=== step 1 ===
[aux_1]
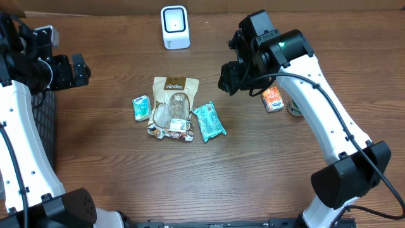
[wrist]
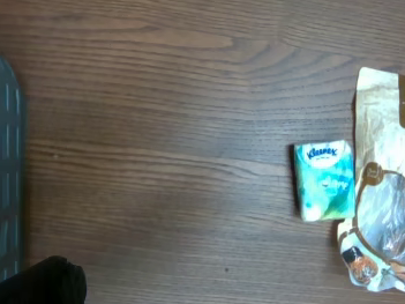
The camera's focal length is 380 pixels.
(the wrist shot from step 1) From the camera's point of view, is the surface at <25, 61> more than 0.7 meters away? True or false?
False.
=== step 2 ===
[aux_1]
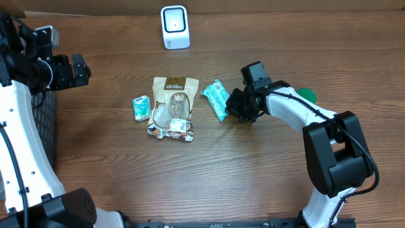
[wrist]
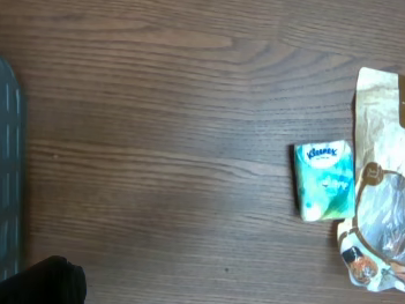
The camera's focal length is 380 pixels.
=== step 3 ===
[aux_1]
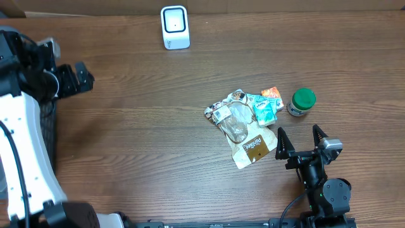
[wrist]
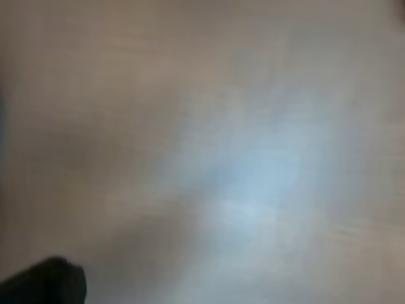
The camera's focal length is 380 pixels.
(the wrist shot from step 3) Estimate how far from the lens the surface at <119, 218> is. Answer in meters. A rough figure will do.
0.35 meters.
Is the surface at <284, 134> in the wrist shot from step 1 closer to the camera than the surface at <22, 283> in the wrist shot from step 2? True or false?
False.
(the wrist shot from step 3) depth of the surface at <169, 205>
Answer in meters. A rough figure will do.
0.35 meters.
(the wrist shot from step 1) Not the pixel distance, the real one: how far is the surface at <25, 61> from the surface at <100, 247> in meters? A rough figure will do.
0.19 meters.
